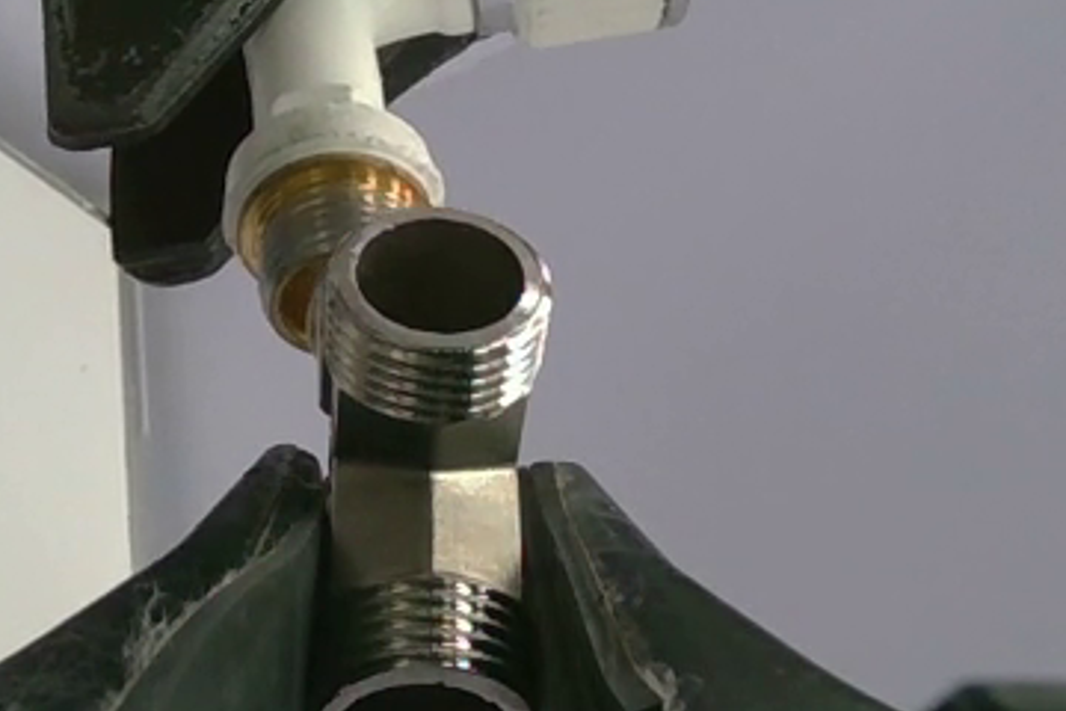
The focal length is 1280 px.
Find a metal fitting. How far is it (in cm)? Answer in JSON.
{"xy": [433, 309], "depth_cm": 13.3}
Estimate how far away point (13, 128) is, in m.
0.957
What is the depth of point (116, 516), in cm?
91.1
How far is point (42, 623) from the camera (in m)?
0.799
